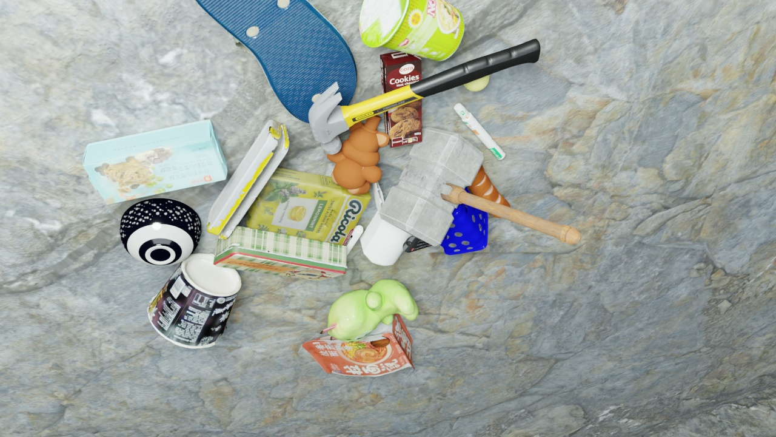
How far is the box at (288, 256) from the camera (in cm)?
94.0
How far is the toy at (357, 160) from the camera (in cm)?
84.7
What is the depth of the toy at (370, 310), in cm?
111.4
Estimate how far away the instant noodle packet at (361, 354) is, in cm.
125.6
